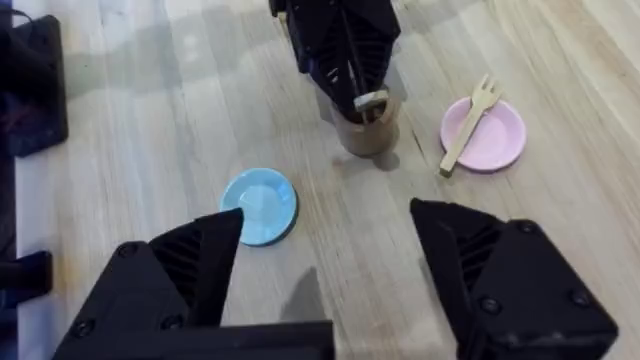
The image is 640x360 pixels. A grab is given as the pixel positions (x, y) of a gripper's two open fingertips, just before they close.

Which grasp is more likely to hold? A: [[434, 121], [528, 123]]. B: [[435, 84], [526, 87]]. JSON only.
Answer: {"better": "A", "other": "off_balance"}

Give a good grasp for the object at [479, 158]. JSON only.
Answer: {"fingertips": [[434, 124], [529, 130]]}

